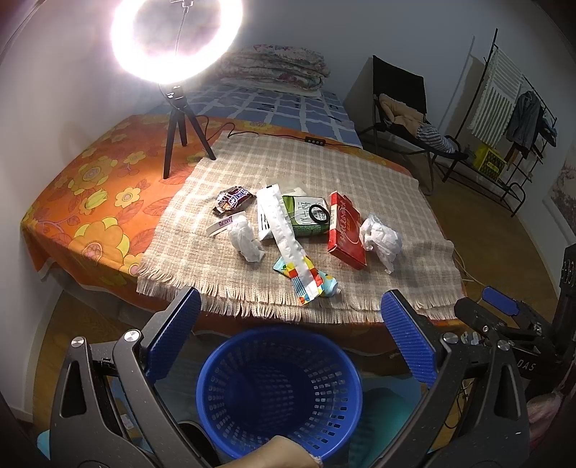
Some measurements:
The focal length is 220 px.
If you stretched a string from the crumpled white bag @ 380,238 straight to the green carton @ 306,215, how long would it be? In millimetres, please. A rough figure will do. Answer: 135 millimetres.
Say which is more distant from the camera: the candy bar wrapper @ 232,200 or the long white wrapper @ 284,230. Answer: The candy bar wrapper.
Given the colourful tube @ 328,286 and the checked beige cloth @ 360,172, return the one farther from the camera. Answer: The checked beige cloth.
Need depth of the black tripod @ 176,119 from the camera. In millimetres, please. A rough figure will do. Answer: 393 millimetres.
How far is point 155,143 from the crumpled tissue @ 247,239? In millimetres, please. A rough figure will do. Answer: 479 millimetres.
